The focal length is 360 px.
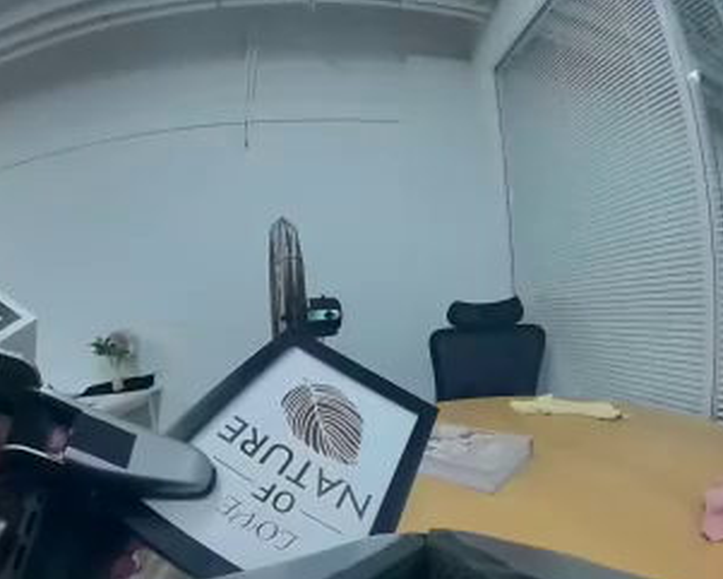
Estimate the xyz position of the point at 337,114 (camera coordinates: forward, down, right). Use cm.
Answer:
(206.7, -100.8, -15.8)

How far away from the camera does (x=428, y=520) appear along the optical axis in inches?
16.75

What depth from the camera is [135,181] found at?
6.434ft

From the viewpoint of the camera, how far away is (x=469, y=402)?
103.2cm

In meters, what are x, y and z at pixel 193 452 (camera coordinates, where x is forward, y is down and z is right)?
(0.181, 0.084, -0.094)

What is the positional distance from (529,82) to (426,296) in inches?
47.23

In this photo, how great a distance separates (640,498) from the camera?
14.46 inches

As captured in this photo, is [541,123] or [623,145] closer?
[623,145]

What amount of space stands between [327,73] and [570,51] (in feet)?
4.53

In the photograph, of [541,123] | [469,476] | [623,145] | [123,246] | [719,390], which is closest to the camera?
[469,476]

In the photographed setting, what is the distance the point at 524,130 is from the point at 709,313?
1.26 m

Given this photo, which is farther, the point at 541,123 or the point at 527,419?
the point at 541,123

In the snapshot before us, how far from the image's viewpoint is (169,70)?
6.711 ft

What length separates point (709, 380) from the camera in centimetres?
64.0

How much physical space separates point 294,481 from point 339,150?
2.05 metres

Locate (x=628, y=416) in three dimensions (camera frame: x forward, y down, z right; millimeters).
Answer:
(711, 304, 659)

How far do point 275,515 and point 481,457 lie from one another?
461 millimetres

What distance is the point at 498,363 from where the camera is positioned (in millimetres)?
1455

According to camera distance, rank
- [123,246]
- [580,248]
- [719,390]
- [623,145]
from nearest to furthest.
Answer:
[719,390]
[623,145]
[580,248]
[123,246]

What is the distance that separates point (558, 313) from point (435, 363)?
58.9 cm

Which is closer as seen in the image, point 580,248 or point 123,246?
point 580,248

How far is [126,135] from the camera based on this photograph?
1987mm

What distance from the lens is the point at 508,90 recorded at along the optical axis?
69.73 inches
